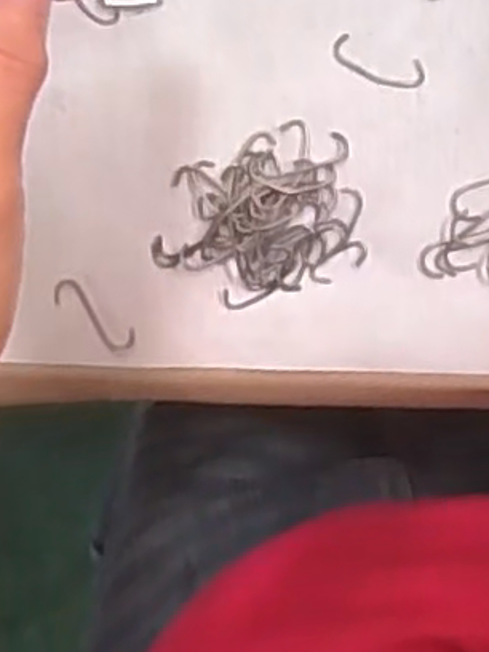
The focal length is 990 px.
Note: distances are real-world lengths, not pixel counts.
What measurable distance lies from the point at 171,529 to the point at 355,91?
0.221 m

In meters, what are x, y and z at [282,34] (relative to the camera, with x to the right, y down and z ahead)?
(0.013, -0.107, 0.354)

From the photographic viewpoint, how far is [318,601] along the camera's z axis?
391 millimetres

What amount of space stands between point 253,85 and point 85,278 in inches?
3.77

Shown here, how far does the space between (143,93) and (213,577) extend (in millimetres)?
202

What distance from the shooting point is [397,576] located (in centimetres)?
38.7

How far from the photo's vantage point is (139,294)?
1.236ft

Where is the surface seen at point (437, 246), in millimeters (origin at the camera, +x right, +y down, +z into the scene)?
(72, -29, 363)

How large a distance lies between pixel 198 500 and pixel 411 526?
106mm

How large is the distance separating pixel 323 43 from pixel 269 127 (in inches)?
1.44

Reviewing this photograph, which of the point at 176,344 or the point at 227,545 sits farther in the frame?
the point at 227,545

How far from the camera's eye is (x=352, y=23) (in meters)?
0.350

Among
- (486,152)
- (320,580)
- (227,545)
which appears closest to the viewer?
(486,152)

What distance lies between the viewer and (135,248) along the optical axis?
0.373 m

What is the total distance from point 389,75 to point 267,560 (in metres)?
0.204

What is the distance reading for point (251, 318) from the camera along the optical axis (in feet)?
1.225

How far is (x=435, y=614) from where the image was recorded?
36.7 centimetres

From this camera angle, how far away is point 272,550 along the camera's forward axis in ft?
1.400

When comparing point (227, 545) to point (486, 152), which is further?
point (227, 545)

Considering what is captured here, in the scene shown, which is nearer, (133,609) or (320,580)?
(320,580)

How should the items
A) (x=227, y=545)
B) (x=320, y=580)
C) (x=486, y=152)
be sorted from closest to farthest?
1. (x=486, y=152)
2. (x=320, y=580)
3. (x=227, y=545)

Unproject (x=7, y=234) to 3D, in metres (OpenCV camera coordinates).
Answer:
(-0.051, -0.020, 0.222)

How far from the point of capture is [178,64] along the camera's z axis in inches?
14.17
